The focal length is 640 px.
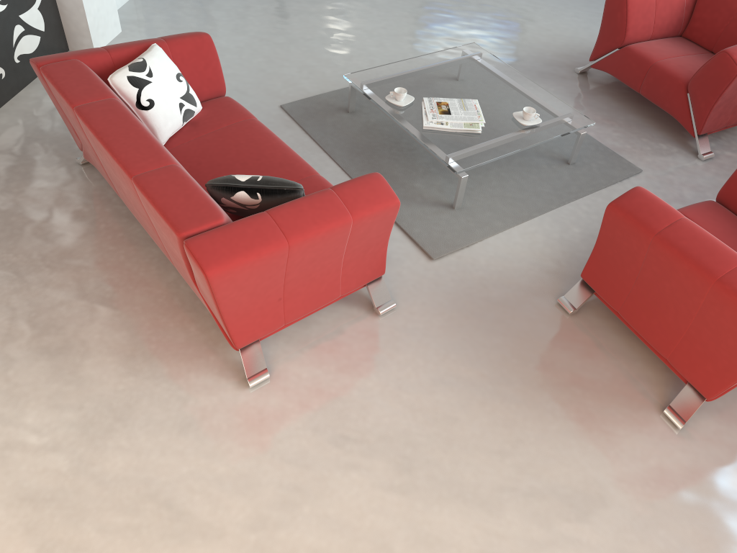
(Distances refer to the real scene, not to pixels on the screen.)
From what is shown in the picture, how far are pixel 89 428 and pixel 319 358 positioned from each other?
3.19 ft

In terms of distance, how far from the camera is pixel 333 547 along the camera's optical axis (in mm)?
2277

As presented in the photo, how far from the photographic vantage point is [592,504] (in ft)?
8.10

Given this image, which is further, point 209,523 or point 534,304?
point 534,304

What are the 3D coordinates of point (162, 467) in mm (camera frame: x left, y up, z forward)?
(787, -729, 2436)

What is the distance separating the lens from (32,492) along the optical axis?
233 cm

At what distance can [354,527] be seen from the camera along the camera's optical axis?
2334 millimetres

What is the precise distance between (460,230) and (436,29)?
8.34 feet

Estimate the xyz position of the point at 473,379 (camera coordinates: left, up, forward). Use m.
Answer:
(-0.47, -0.46, 2.84)

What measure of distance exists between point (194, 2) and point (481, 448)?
14.6ft

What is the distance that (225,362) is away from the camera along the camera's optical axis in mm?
2799

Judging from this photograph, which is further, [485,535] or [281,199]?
[281,199]

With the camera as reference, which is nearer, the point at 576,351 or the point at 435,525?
the point at 435,525

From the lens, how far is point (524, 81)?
4194 millimetres

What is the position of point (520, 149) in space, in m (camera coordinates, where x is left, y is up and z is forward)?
(-0.86, 0.72, 3.63)

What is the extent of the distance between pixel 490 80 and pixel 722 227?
1750mm

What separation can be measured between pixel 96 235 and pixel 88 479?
4.50 feet

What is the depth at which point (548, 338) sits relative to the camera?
304cm

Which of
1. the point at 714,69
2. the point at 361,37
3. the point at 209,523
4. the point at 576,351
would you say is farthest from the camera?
the point at 361,37

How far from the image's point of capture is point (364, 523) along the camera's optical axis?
2347 mm

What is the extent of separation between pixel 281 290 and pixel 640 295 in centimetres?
159

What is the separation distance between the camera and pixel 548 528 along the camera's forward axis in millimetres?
2386

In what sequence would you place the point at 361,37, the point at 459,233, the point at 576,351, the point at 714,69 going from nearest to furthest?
the point at 576,351, the point at 459,233, the point at 714,69, the point at 361,37
